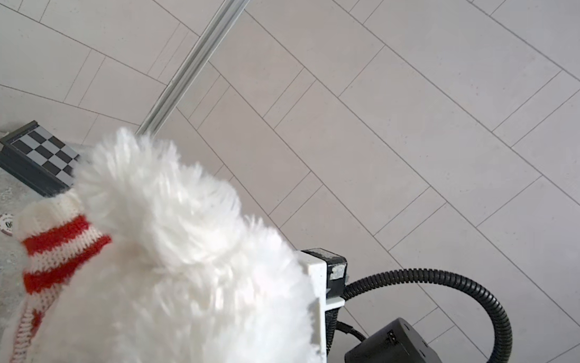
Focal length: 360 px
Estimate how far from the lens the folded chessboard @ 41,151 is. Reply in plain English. The estimated depth of the folded chessboard @ 41,151 from the camera is 54.1 centimeters.
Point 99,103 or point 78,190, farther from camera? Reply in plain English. Of point 99,103 and point 78,190, the more remote from the camera is point 99,103.
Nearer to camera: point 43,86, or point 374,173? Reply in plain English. Measured from the camera, the closer of point 43,86 and point 374,173 is point 43,86.
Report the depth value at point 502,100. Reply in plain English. From the viewpoint of this photo, point 502,100 is 71.7 centimeters away.
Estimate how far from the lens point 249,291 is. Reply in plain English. From where the picture was taken, point 249,291 is about 8.2 centimeters away.
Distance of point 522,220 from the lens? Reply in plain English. In camera coordinates, point 522,220 has a depth of 70.0 centimeters.
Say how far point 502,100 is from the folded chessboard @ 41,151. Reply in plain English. The 3D distance between point 502,100 and the folded chessboard @ 41,151 comes to 79.5 centimeters.
